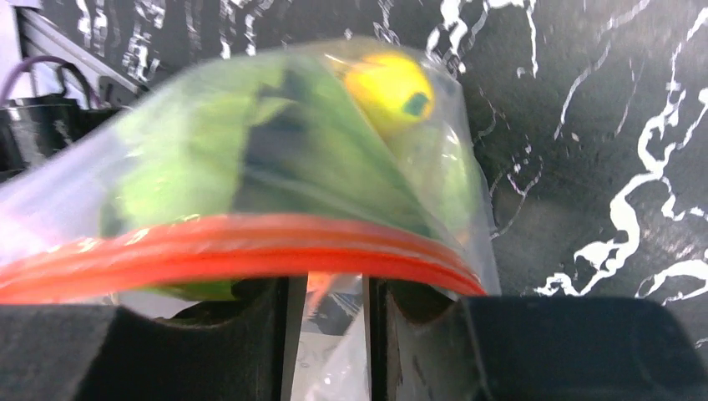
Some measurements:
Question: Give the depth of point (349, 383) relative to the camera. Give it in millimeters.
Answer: 370 millimeters

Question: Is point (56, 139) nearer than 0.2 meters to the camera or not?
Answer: no

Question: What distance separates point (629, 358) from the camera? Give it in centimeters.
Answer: 3.1 centimeters

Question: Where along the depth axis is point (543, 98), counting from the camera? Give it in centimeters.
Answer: 21.1 centimeters

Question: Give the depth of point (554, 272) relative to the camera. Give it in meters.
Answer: 0.235 meters

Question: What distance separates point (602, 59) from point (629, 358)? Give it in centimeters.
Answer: 21.4 centimeters

